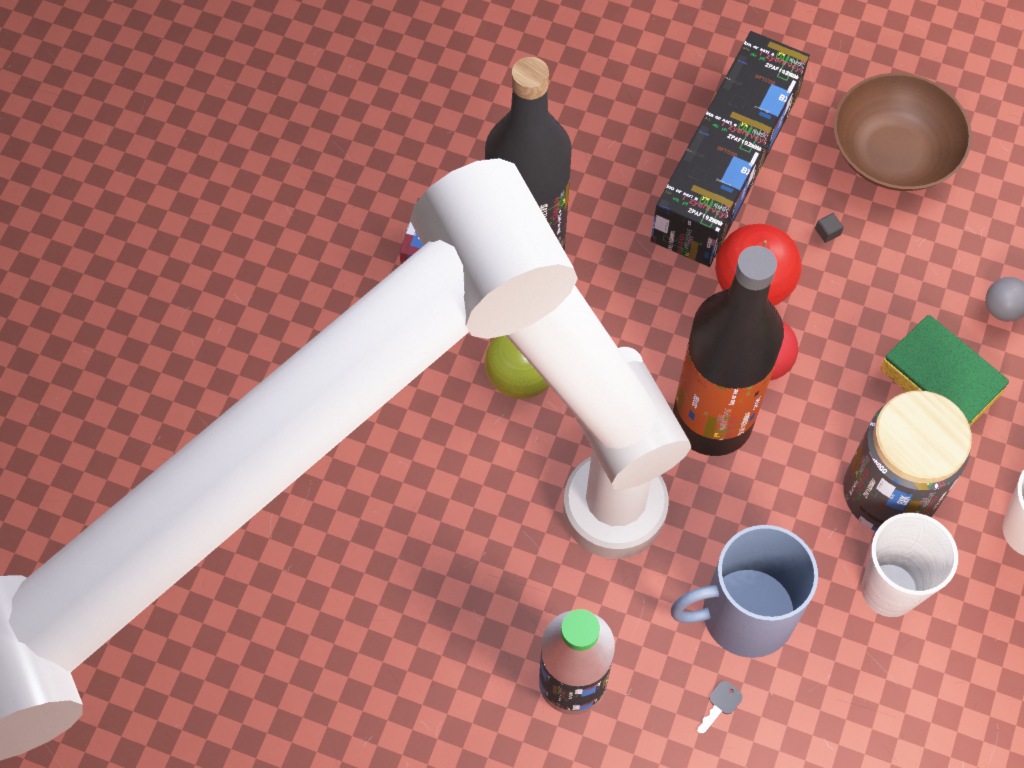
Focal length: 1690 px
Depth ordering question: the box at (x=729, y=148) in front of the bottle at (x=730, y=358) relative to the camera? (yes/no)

no

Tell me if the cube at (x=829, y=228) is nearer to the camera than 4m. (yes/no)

yes

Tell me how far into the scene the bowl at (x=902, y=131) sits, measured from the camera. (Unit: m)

1.70m

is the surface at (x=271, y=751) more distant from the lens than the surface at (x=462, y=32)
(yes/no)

no

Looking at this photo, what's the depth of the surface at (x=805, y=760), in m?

1.44m

